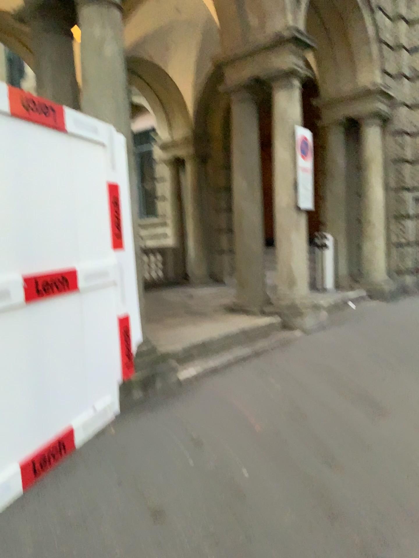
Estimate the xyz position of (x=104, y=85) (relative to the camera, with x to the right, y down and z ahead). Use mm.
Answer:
(-844, -1529, 3771)

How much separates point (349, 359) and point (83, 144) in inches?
133

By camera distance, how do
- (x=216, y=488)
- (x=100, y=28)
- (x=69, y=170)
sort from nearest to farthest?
1. (x=216, y=488)
2. (x=69, y=170)
3. (x=100, y=28)

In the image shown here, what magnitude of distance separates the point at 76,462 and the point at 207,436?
851 millimetres

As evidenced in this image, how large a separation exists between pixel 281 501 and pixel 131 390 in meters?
1.68

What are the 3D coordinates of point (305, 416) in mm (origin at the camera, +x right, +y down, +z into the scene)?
(711, 1054, 3404)

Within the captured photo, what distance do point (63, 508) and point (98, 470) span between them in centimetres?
37

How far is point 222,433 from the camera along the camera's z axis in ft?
10.3

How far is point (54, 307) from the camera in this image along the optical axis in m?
2.71

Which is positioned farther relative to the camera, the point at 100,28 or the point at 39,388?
the point at 100,28

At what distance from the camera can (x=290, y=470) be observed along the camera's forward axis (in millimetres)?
2617

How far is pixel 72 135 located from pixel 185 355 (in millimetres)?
2484

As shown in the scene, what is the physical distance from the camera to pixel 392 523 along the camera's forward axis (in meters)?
2.12

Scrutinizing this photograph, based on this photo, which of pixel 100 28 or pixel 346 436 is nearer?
pixel 346 436

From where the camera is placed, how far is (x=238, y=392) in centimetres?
396

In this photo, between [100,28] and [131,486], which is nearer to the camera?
[131,486]

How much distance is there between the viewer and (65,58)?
4164 millimetres

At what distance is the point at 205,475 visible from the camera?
2.60 meters

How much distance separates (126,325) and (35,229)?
1.19 meters

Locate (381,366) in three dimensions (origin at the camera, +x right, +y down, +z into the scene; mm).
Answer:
(1706, 920, 4566)

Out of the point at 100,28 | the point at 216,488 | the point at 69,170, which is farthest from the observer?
the point at 100,28

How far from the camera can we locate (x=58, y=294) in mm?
2742

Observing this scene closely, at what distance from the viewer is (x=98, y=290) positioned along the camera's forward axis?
3189 mm
